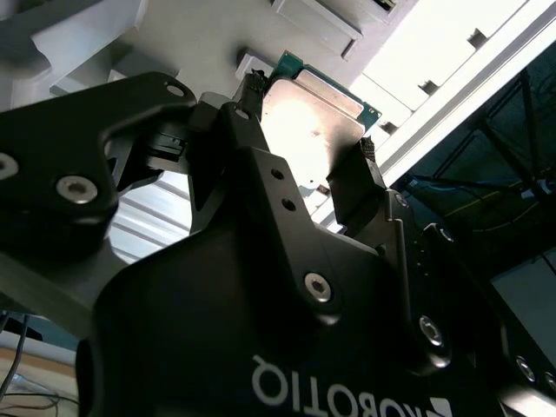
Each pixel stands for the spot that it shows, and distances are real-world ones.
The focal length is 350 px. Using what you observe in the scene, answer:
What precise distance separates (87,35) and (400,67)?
0.644ft

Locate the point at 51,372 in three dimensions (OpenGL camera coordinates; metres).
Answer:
(-0.590, -0.433, -0.893)

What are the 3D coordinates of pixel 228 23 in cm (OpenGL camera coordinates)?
(-3.1, 11.8, -22.1)

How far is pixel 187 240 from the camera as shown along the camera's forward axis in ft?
0.250

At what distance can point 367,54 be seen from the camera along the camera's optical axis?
0.747 feet

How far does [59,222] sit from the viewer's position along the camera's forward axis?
0.063 meters

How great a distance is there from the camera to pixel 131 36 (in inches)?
8.91

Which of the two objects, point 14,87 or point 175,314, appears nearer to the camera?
point 175,314

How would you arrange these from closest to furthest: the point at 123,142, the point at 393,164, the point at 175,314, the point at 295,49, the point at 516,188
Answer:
1. the point at 175,314
2. the point at 123,142
3. the point at 295,49
4. the point at 393,164
5. the point at 516,188

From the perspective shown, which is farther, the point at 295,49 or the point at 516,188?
the point at 516,188

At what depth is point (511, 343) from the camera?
93mm

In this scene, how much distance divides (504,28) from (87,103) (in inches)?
10.05

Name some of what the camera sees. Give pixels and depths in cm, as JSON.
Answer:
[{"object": "cpu", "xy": [317, 109], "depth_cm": 16.0}]

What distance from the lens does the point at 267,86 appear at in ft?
0.509

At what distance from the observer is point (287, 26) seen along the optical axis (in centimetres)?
22.1

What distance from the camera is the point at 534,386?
0.279ft

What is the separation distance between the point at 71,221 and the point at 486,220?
65.26 inches
